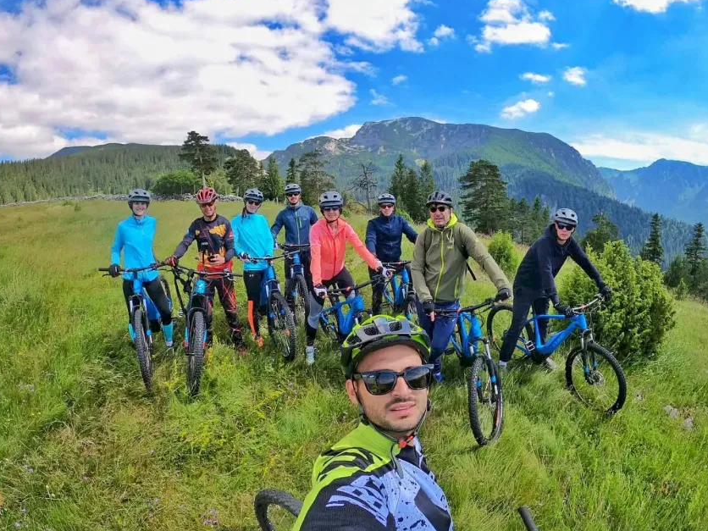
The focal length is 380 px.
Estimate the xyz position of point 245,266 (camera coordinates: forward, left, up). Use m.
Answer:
(6.98, 1.98, -0.01)

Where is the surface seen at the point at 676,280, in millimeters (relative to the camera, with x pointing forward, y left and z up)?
(61937, -53237, -2499)

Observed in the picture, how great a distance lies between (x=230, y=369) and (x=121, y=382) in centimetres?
151

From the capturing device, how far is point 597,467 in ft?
13.8

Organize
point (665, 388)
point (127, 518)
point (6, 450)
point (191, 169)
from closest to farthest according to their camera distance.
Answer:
point (127, 518) → point (6, 450) → point (665, 388) → point (191, 169)

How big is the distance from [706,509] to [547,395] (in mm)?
1966

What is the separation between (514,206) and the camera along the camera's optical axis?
7879 cm

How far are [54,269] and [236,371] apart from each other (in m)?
8.32

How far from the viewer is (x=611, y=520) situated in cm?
362

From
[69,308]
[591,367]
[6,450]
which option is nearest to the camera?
[6,450]

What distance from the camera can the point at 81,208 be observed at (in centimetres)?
3374

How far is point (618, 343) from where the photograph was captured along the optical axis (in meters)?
6.82

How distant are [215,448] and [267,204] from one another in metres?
37.7

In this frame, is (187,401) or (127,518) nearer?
(127,518)

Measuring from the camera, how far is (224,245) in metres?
6.32

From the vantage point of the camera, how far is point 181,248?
19.3ft

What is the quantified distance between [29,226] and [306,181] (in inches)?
1719

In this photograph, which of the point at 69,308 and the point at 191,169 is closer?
the point at 69,308

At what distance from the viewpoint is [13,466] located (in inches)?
167

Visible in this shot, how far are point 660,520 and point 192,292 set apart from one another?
6.13 m

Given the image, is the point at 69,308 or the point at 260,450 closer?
the point at 260,450

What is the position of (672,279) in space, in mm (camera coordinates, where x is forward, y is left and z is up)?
(61976, -52703, -2220)

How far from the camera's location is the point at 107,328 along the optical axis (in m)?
6.86
